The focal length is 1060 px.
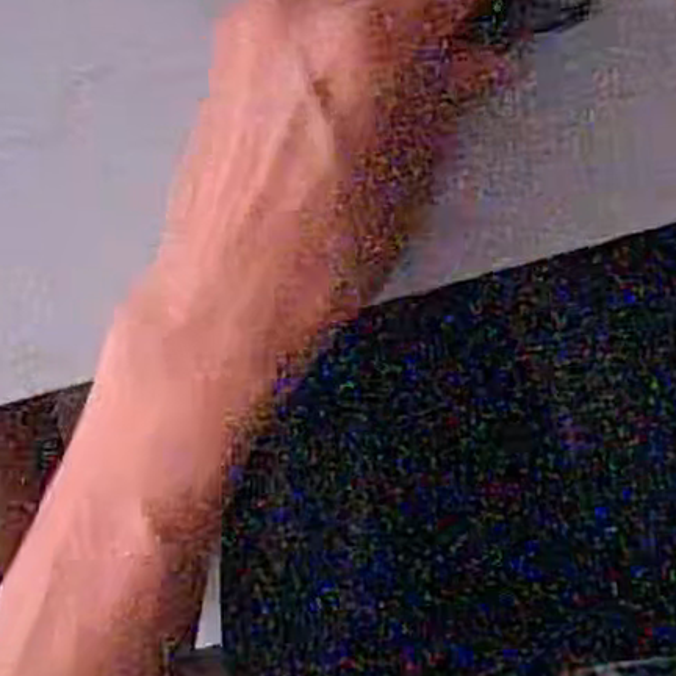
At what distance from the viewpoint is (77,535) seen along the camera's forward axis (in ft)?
0.931

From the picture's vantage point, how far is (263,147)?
244 millimetres

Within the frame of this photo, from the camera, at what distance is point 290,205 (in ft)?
0.800

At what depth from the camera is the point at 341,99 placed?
0.760 feet

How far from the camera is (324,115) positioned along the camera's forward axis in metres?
0.233

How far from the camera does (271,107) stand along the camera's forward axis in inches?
9.50

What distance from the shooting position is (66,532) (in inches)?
11.29

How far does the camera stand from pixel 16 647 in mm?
292

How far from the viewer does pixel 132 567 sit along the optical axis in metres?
0.276

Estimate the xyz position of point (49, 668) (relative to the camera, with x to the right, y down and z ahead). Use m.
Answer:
(-0.073, 0.083, 0.285)
